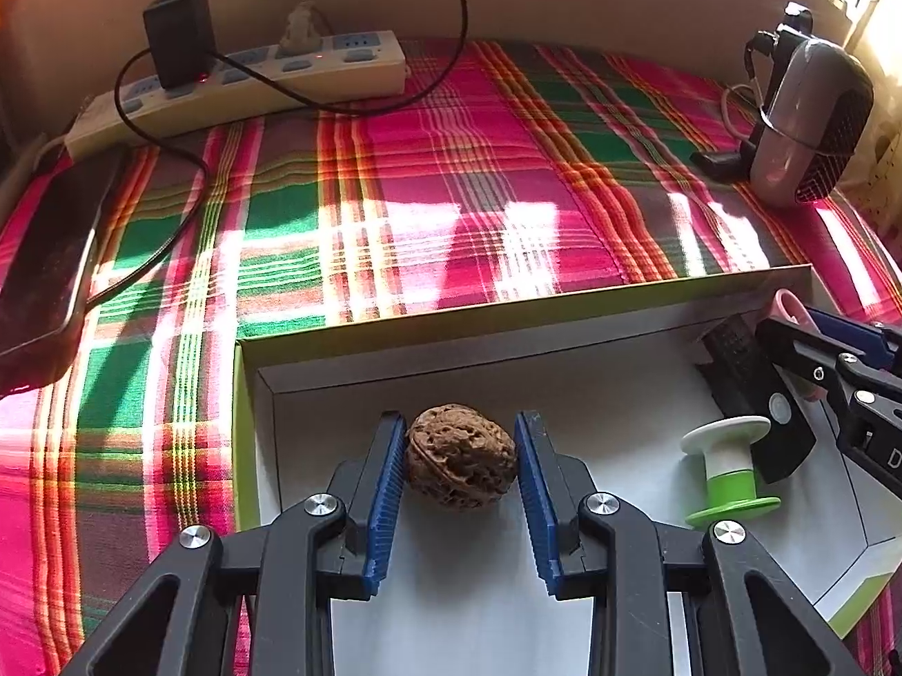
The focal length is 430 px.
Vertical direction in the photo, the walnut seen at (460, 457) to the power strip seen at (353, 65): up.
The depth of the walnut seen at (460, 457) relative to the power strip seen at (353, 65), from the camera's perspective: closer.
